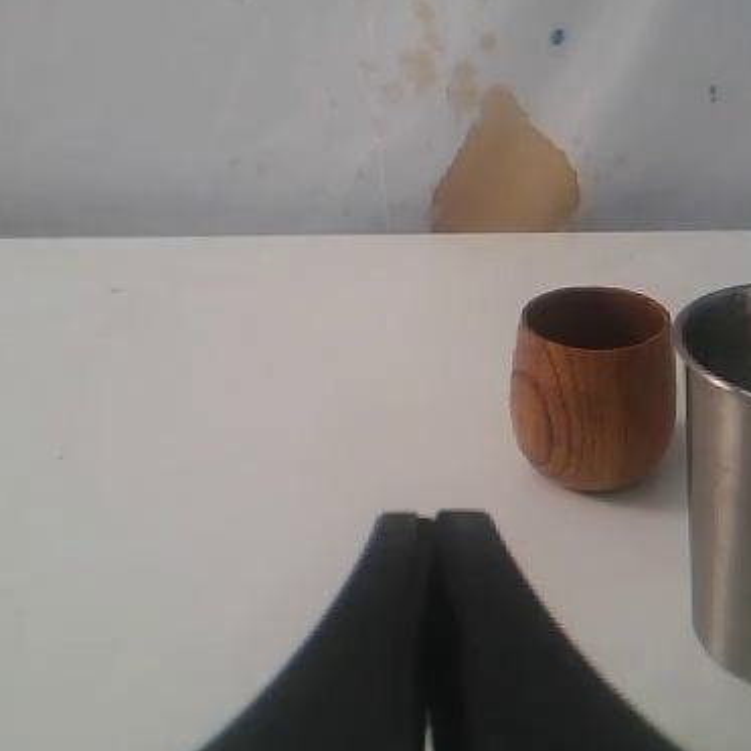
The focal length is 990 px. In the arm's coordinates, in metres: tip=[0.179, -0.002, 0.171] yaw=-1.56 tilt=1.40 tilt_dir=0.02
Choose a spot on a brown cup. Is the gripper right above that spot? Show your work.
Brown cup: at (592, 387)
Going straight down, the gripper lands: below the picture
Gap right in the picture ≈ 0.066 m
Gap up in the picture ≈ 0.246 m
Picture right, in the arm's axes = (cos(yaw), sin(yaw)) = (cos(-1.56), sin(-1.56)) = (0.011, -1.000)
Picture up, in the arm's axes = (-sin(yaw), cos(yaw)) = (1.000, 0.011)
Move = gap right × picture right + gap up × picture up = 0.066 × (0.011, -1.000) + 0.246 × (1.000, 0.011) = (0.247, -0.063) m
Target = tip + move = (0.179, -0.002) + (0.247, -0.063) = (0.426, -0.065) m
Length of the move = √(0.247² + (-0.063)²) = 0.255 m
Lined up (within 0.02 m)? 0.255 ≥ 0.02, so no
